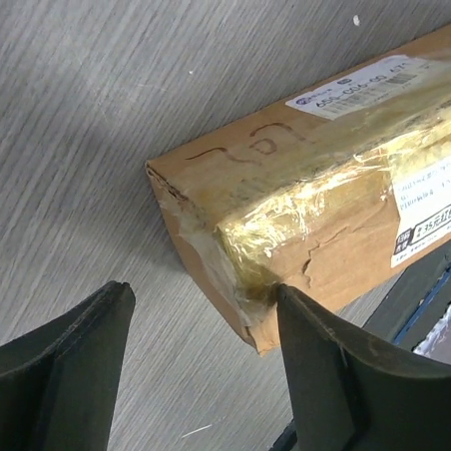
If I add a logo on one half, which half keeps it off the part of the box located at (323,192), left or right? left
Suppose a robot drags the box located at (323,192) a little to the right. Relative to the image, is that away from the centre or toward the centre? away from the centre
